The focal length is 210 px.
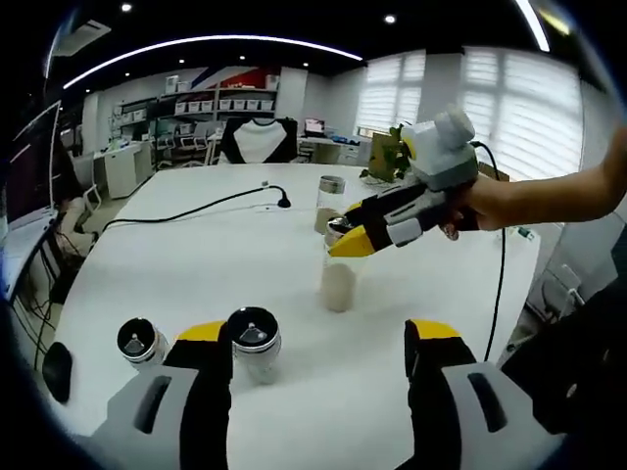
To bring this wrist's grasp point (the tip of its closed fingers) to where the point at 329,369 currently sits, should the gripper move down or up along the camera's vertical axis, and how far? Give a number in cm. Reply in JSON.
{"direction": "down", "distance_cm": 10.5}

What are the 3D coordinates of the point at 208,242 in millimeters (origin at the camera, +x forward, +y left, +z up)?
(371, 225, -18)

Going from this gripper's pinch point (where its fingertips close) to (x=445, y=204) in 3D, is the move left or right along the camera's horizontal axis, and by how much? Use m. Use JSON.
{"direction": "right", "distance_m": 0.118}

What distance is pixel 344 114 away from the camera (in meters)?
4.113

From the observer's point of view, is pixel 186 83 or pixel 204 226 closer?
pixel 204 226

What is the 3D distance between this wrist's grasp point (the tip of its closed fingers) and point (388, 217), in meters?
0.115

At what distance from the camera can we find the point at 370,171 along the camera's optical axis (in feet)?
3.535

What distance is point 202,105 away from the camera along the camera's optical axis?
3.381 metres

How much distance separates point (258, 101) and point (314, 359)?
16.499 feet

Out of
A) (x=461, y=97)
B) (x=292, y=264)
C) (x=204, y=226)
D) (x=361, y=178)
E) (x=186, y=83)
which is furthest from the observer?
(x=186, y=83)

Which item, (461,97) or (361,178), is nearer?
(361,178)

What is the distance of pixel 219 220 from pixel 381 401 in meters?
0.472

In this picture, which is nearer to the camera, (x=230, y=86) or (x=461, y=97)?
(x=461, y=97)

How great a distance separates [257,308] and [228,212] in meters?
0.397

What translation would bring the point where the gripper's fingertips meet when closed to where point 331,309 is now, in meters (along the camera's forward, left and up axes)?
(0.153, -0.019, -0.058)

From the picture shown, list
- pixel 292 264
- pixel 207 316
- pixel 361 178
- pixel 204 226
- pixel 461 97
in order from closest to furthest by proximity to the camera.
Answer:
1. pixel 207 316
2. pixel 292 264
3. pixel 204 226
4. pixel 361 178
5. pixel 461 97

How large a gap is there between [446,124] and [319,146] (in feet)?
12.035

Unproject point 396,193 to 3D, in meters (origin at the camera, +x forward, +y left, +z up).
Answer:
(0.236, -0.092, 0.049)

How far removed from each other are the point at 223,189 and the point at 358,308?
0.580m

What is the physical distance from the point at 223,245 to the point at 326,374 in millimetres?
299

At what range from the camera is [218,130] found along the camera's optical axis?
9.187ft

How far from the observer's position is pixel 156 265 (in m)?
0.280

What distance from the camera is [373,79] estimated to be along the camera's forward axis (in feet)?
10.135

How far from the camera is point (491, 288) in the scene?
13.83 inches

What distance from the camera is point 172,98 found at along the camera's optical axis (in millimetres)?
2199

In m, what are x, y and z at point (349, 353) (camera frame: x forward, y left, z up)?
(0.219, -0.035, -0.147)

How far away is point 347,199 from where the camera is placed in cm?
70.0
